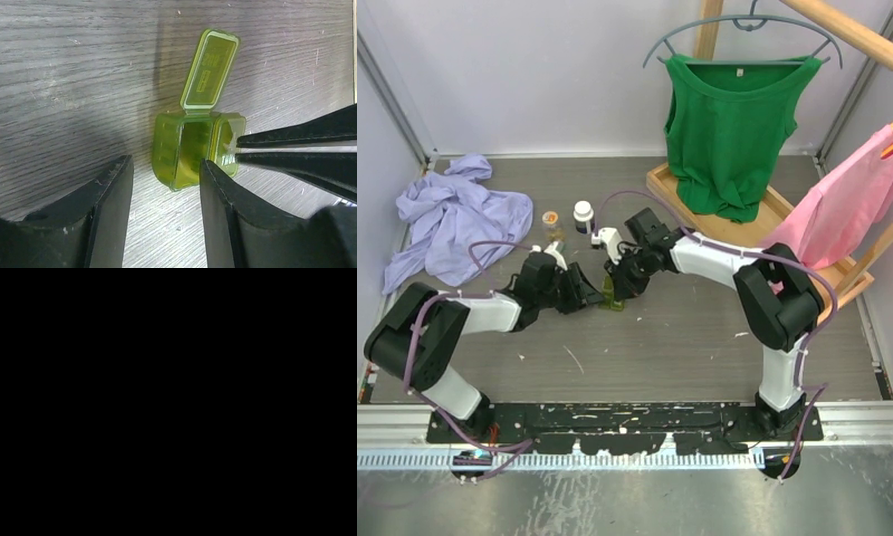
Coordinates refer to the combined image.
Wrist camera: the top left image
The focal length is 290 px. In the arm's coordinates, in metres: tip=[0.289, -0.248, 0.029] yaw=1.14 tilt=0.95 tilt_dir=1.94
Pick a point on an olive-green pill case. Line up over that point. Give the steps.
Olive-green pill case: at (187, 151)
Spot straight below the gripper: (164, 162)
Gap right in the image ≈ 0.019 m
Gap up in the image ≈ 0.002 m
Image right, in the arm's axes = (cos(yaw), sin(yaw)) = (cos(1.14), sin(1.14)) = (0.418, 0.909)
Image up, in the arm's axes = (-sin(yaw), cos(yaw)) = (-0.909, 0.418)
Move = gap right × image right + gap up × image up = 0.019 × (0.418, 0.909) + 0.002 × (-0.909, 0.418) = (0.006, 0.018) m
Target = tip + move = (0.289, -0.248) + (0.006, 0.018) = (0.295, -0.230) m
Length of the move = √(0.006² + 0.018²) = 0.019 m
Lined up before the move (within 0.02 m)? 0.019 < 0.02, so yes
